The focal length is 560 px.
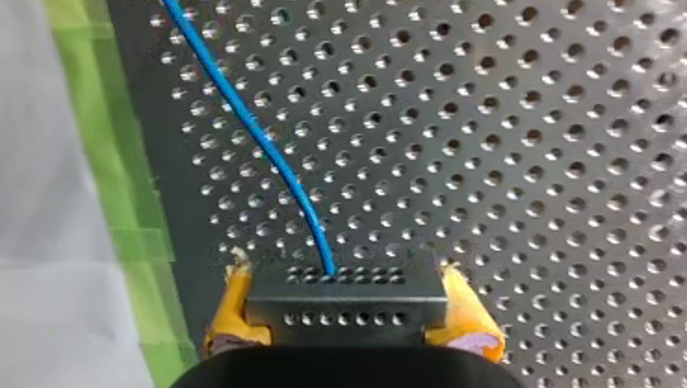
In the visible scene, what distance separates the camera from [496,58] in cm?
27.9

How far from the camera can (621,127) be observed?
282mm

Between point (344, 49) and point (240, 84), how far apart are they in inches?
2.51

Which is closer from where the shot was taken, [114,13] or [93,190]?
[114,13]

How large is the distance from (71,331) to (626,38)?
1.363 ft

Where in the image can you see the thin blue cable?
[246, 116]

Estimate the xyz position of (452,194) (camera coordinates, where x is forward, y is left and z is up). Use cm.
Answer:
(31.1, -6.0, 0.0)

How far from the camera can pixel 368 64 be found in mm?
293

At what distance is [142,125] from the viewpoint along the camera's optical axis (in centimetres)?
33.6

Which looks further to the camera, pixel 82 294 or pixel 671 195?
pixel 82 294

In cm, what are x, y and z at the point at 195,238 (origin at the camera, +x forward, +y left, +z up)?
(36.1, 9.6, -2.9)

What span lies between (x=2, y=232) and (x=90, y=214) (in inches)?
3.36

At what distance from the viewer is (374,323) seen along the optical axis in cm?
11.0

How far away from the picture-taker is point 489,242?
31.8 centimetres

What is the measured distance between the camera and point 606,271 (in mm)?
310

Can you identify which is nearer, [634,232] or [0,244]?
[634,232]

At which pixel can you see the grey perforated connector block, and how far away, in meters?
(349, 292), 0.110 meters

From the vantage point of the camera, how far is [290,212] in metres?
0.34

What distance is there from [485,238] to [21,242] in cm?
32.6
